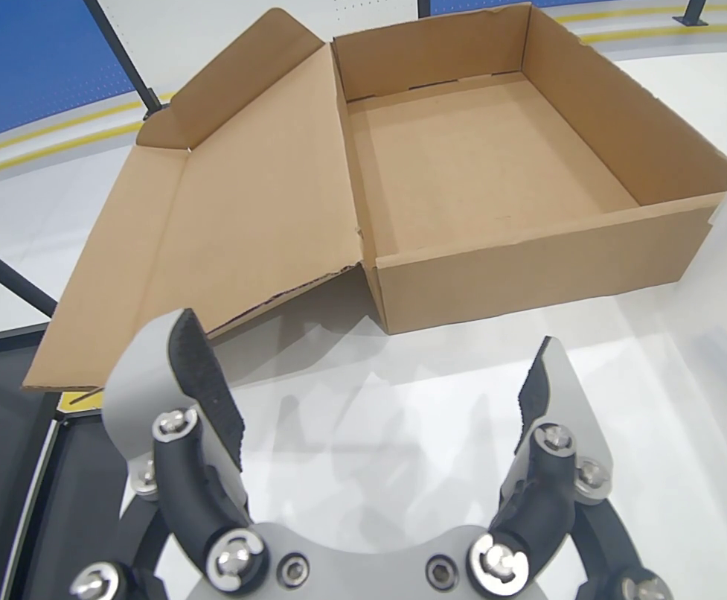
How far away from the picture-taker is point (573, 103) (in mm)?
330

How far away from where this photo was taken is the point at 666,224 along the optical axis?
0.19 meters

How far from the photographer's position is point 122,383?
3.21 inches

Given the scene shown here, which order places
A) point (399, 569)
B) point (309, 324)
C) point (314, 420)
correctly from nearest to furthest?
1. point (399, 569)
2. point (314, 420)
3. point (309, 324)

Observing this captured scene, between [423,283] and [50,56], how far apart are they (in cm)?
179.8

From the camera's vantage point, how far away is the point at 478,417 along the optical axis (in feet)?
0.65

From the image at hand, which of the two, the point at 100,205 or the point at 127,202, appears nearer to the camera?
the point at 127,202

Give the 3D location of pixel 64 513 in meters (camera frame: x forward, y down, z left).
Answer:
(0.329, 0.228, 0.321)

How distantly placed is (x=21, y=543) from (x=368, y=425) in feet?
1.41

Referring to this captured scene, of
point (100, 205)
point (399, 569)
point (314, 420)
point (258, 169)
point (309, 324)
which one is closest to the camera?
point (399, 569)

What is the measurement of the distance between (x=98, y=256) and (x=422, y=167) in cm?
30.1

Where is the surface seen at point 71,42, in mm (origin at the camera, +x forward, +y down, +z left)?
(1201, -951, 1061)

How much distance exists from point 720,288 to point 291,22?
40.0cm

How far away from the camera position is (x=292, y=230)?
0.23m

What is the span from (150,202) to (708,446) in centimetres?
46.1

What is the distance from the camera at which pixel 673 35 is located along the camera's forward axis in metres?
1.45

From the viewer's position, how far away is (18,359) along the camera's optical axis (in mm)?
453

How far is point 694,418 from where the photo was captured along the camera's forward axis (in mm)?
183

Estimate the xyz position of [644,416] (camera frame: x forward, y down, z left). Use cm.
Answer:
(18.8, 6.1, -14.8)

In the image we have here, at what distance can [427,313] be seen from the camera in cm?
22.0

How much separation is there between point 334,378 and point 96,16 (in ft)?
5.57

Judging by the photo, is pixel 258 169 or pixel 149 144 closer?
pixel 258 169

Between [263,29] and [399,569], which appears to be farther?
[263,29]
